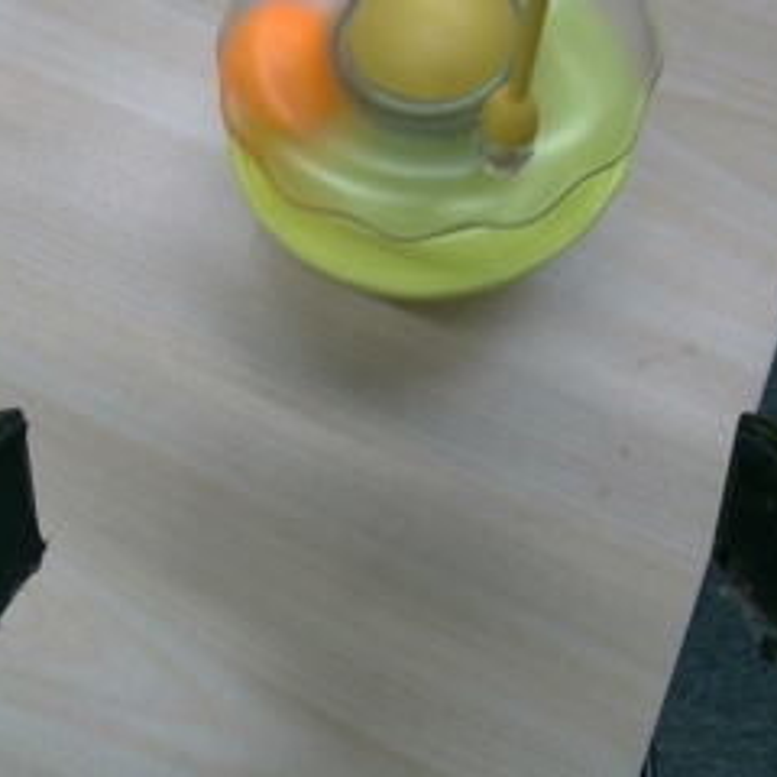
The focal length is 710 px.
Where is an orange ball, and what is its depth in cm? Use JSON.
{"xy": [276, 72], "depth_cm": 13.5}
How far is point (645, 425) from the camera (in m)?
0.172
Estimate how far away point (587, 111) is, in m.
0.129
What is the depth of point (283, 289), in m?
0.182
